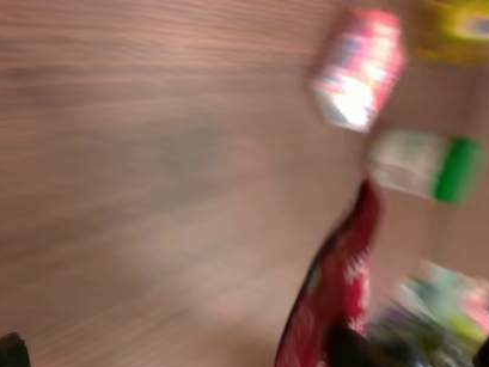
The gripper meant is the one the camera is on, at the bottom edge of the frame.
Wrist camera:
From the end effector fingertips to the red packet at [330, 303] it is 3.7 cm.
